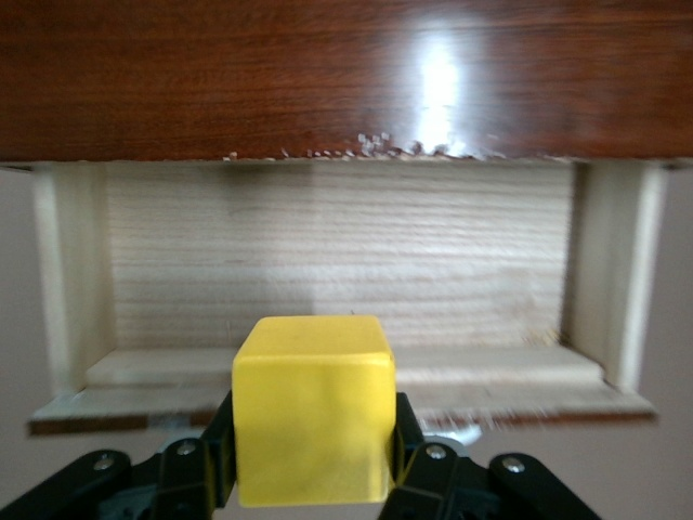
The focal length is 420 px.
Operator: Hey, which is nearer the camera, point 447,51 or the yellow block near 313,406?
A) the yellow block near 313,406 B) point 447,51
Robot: A) the yellow block near 313,406
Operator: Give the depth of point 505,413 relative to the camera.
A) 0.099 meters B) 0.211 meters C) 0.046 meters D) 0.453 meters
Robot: B) 0.211 meters
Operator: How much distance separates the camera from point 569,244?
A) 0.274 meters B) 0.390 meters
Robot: A) 0.274 meters
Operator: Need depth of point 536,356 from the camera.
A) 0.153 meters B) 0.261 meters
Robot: B) 0.261 meters
